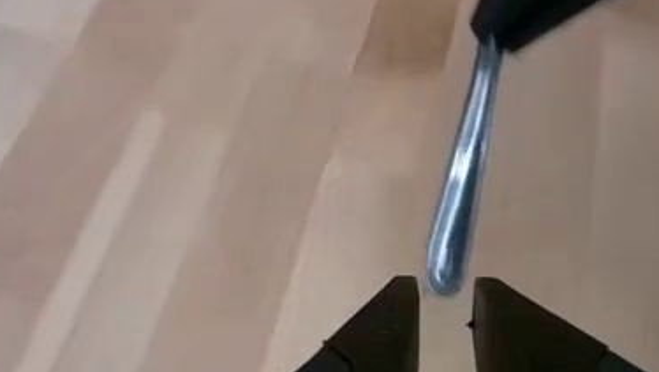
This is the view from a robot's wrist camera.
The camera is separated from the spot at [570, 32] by 34.2 cm.
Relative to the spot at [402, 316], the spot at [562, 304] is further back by 18.5 cm.
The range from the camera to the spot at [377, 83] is 31.2 cm.
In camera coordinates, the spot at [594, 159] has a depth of 30.5 cm.
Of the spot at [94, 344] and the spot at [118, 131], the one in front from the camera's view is the spot at [94, 344].
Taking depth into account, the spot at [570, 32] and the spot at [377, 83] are 13.1 cm apart.
